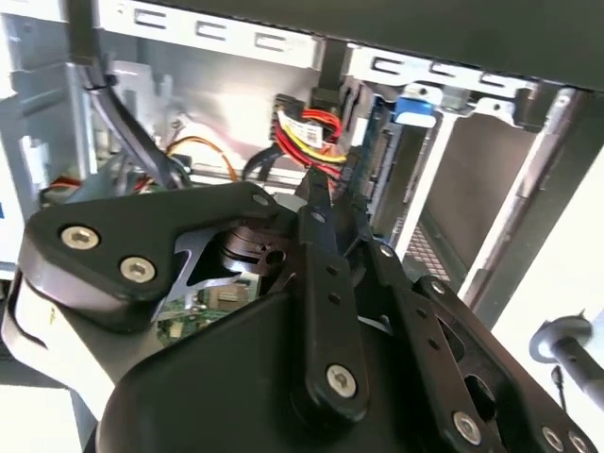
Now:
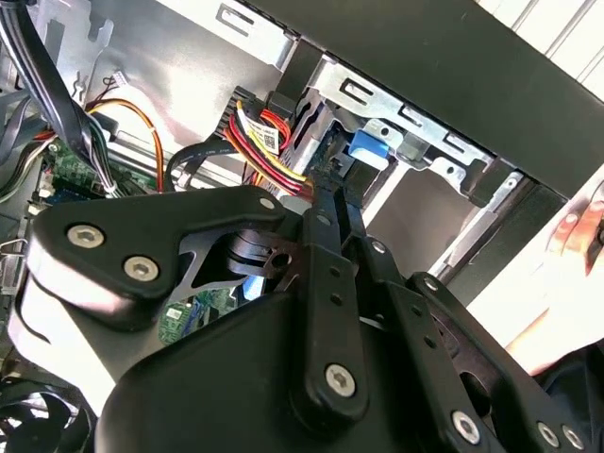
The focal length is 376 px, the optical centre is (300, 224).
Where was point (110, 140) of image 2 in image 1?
[190, 173]
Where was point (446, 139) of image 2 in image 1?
[483, 79]
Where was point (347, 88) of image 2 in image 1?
[377, 65]
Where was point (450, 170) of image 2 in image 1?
[497, 107]
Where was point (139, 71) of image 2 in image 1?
[197, 108]
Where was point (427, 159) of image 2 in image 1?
[471, 104]
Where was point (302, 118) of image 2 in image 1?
[347, 103]
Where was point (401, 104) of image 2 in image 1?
[430, 62]
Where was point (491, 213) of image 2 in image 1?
[551, 135]
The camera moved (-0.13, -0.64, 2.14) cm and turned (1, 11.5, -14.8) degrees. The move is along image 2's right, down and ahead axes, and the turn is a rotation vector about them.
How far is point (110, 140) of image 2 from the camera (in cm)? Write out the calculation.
Same point in image 1: (190, 173)
Lens distortion: small
Without the rotation = (190, 173) rotated by (-1, -11.5, 14.8) degrees = (121, 137)
Shift in x = 121 − 110 = 11 px
Pixels from centre = 121 − 300 = -179 px
Depth = (focal length × move right − pixels from centre × move ahead) ÷ shift = (376 × (-0.13) − (-179) × 2.14) ÷ 11 = (-48.88 − (-383.06)) ÷ 11 = 334.18 ÷ 11 = 30.4 cm
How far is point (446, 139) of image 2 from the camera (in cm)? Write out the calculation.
Same point in image 1: (483, 79)
Lens distortion: small
Without the rotation = (483, 79) rotated by (-1, -11.5, 14.8) degrees = (424, 135)
Shift in x = 424 − 446 = -22 px
Pixels from centre = 424 − 300 = 124 px
Depth = (focal length × move right − pixels from centre × move ahead) ÷ shift = (376 × (-0.13) − 124 × 2.14) ÷ (-22) = (-48.88 − 265.36) ÷ (-22) = -314.24 ÷ (-22) = 14.3 cm
